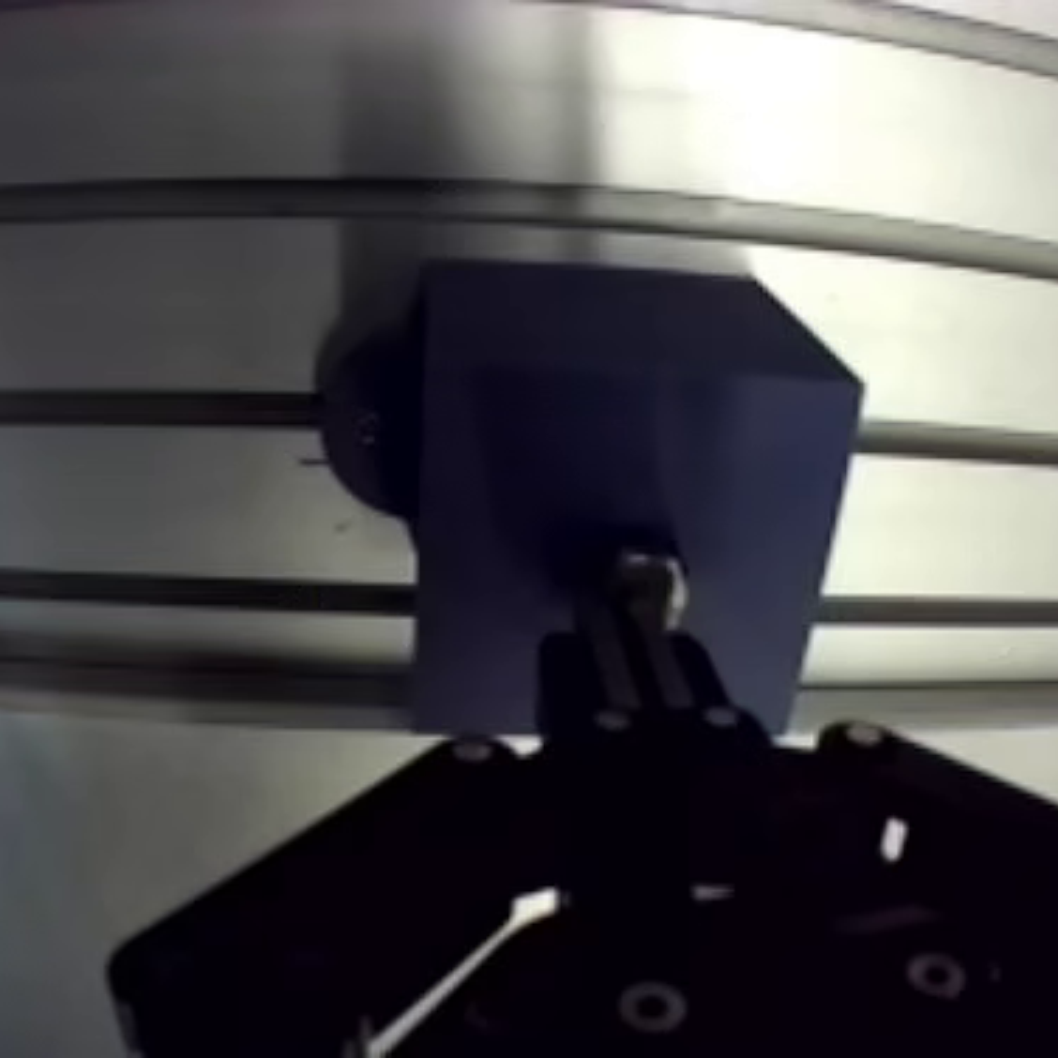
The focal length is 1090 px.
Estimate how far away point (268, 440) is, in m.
0.251
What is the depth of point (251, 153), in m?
0.219
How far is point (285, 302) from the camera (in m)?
0.235
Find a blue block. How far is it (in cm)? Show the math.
Pixel: (637, 423)
Edge pixels: (420, 499), (839, 499)
Size in the image = 839 - 420 = 419 px
Actual size: about 7.3 cm
Depth = focal length * actual size / size in the image = 1090 * 7.3 / 419 = 19.0 cm
